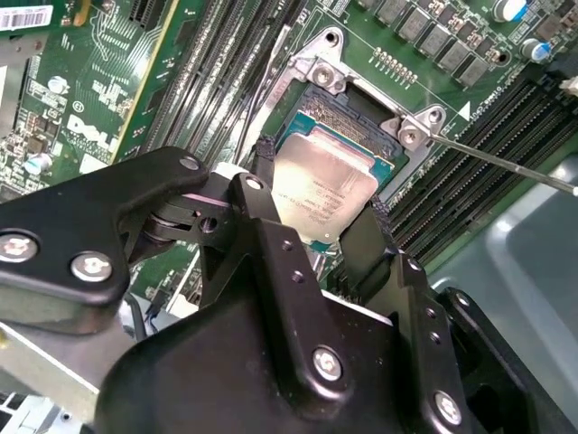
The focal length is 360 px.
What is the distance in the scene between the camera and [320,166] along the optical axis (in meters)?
0.14

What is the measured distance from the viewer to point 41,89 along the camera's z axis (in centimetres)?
16.3

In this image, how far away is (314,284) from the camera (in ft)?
0.26

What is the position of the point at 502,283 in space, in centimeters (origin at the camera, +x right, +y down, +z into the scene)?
(9.8, 3.1, 16.2)

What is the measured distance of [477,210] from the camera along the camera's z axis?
17.5 centimetres

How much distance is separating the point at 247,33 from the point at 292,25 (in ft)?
0.06

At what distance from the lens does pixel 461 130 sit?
159mm

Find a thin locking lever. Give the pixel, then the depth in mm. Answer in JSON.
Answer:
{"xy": [507, 163], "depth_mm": 113}

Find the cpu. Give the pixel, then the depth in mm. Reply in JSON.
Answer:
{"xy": [325, 185], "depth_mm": 144}

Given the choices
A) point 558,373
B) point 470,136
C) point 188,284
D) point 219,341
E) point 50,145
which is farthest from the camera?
point 188,284

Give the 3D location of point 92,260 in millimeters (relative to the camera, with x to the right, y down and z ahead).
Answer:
(-34, 8, 62)

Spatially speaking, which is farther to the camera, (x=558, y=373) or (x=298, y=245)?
(x=558, y=373)

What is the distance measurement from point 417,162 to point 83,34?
0.513 feet

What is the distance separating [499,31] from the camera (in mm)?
137

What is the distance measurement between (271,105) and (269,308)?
110 millimetres

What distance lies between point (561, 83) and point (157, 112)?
165 mm

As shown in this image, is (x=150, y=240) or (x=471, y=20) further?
(x=471, y=20)

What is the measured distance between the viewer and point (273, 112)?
16.0 centimetres

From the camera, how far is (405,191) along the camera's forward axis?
17.7 cm
